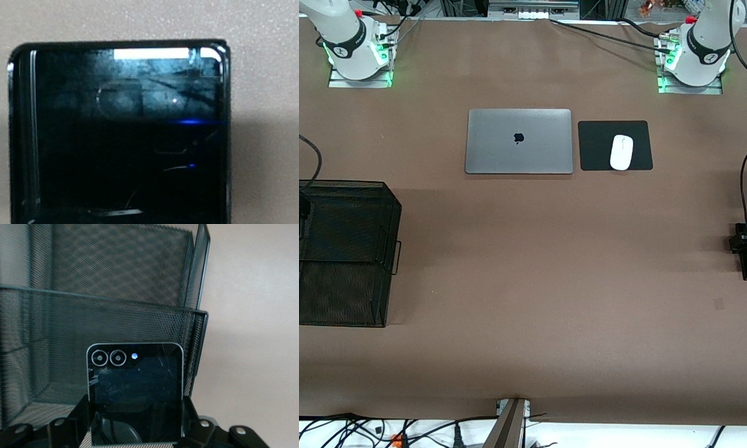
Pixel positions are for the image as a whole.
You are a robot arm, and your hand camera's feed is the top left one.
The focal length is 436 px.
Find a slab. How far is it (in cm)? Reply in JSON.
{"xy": [120, 206], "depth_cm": 13.0}
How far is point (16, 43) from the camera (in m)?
0.144
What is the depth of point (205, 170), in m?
0.127
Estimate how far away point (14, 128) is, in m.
0.132
